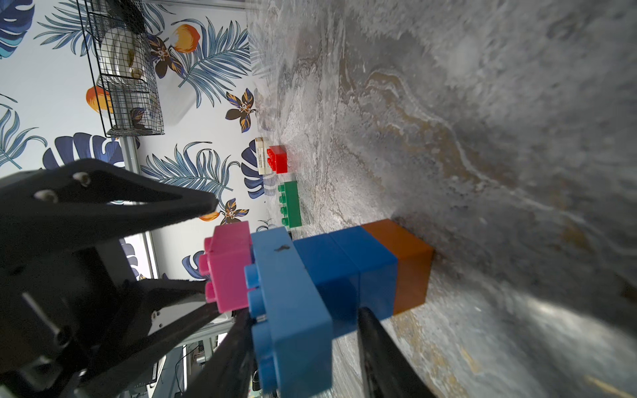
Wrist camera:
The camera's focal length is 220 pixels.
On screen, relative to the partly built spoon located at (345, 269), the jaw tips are lower.
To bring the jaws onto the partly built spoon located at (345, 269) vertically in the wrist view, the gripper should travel 0.022 metres up.
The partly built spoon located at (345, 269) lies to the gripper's right.
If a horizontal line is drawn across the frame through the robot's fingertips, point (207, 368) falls below it.
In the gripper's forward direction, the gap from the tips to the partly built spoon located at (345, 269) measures 0.006 metres.
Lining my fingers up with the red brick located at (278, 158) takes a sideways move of 0.053 metres left.
